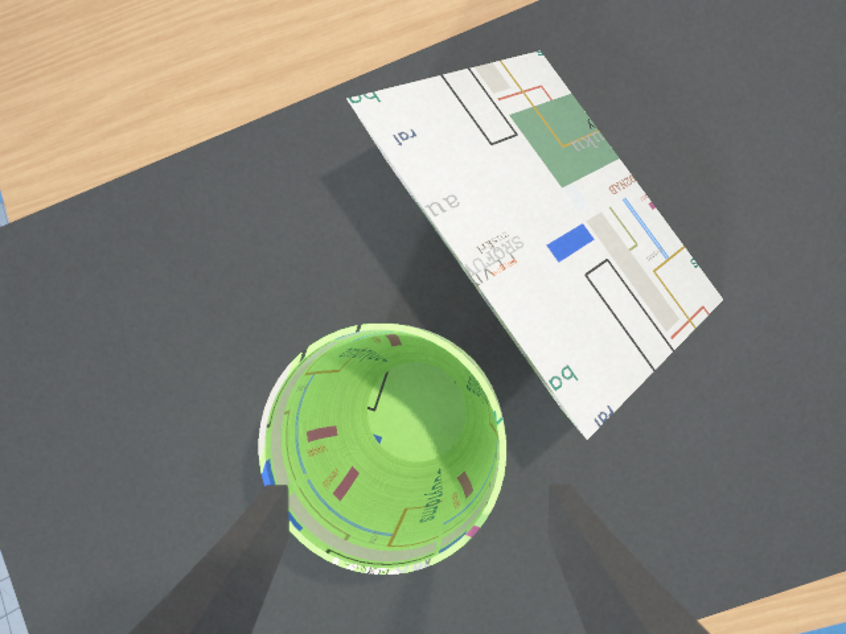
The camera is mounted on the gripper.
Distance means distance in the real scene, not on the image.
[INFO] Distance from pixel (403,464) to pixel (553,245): 5 in
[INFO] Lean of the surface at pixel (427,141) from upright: 44 degrees
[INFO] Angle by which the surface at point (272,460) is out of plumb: 1 degree
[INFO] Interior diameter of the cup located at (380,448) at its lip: 3 in
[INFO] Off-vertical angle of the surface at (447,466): 18 degrees
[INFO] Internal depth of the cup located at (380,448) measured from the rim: 4 in
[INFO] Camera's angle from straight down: 6 degrees
